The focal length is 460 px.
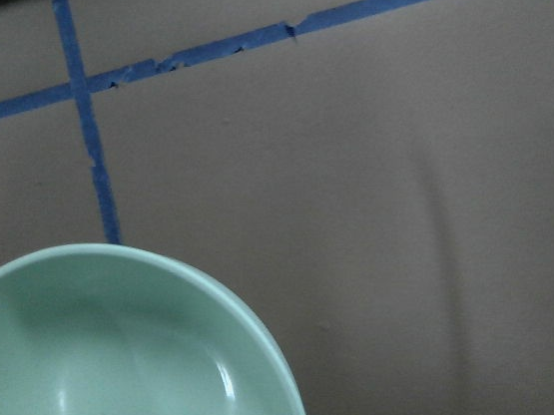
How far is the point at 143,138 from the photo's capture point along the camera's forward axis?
0.861ft

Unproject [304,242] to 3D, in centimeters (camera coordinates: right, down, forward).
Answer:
(1.5, 1.9, 25.5)

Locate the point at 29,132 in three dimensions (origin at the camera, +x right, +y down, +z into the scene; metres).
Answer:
(-0.147, -0.045, 0.269)

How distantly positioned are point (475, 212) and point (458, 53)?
0.085m

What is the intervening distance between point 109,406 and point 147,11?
0.208m

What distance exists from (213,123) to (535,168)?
173 millimetres

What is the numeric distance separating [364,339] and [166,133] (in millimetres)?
159

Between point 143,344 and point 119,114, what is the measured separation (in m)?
0.136

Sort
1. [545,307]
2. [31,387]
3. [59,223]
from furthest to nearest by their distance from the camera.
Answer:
[59,223] > [545,307] > [31,387]

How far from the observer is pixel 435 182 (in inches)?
9.77

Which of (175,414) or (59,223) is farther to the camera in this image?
(59,223)

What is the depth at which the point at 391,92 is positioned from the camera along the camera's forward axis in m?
0.250

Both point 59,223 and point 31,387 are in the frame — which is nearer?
point 31,387

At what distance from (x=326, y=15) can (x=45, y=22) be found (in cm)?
16.5

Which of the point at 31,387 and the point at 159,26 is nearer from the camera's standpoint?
the point at 31,387

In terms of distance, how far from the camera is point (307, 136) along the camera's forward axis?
25.4 centimetres

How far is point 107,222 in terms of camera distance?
265 millimetres

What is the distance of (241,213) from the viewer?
0.846 feet

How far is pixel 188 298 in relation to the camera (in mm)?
183

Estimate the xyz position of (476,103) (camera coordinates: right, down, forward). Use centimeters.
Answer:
(10.5, -5.5, 24.6)

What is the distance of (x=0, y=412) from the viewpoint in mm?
185

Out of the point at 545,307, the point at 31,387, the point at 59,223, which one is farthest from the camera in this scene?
the point at 59,223

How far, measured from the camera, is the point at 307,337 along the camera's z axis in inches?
10.04
